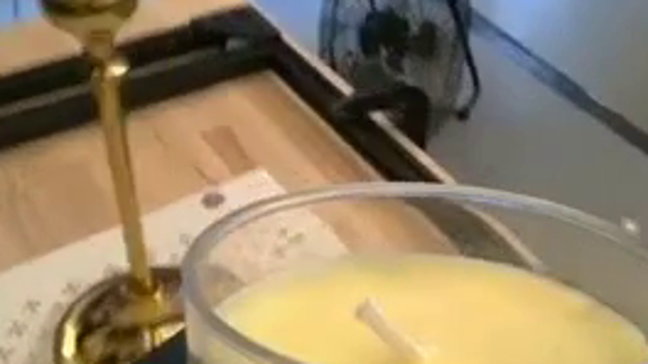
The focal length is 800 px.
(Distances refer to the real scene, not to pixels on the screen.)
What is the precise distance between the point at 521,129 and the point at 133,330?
1.93 metres

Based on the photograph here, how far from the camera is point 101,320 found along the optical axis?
27.8 cm

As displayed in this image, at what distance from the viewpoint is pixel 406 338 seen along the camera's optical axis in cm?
8.9

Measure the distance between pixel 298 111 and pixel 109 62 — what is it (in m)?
0.45

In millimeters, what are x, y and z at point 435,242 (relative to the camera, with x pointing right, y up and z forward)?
(15, -8, 105)

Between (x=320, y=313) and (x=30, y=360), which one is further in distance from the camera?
(x=30, y=360)

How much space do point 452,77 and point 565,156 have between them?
13.81 inches

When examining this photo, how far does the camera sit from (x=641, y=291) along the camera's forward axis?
0.289 ft

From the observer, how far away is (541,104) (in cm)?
219.2

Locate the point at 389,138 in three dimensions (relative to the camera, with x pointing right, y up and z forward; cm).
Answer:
(5.0, 3.2, 60.7)

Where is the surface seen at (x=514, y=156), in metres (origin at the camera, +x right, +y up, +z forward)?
(0.482, 0.063, 2.006)

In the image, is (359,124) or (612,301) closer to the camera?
(612,301)

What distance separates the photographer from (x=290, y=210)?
100 millimetres

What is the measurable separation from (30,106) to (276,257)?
0.57m

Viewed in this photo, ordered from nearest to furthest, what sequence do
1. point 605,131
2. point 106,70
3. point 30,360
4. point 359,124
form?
1. point 106,70
2. point 30,360
3. point 359,124
4. point 605,131

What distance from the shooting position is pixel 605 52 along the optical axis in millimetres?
2408

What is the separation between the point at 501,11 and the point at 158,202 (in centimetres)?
220.5

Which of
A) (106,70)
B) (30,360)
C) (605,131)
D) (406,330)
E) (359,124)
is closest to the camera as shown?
(406,330)

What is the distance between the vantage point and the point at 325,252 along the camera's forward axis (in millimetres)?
102

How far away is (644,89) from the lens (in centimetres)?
226.4

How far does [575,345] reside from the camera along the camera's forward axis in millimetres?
88

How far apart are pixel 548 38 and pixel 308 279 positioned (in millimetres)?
2504

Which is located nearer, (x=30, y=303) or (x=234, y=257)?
(x=234, y=257)
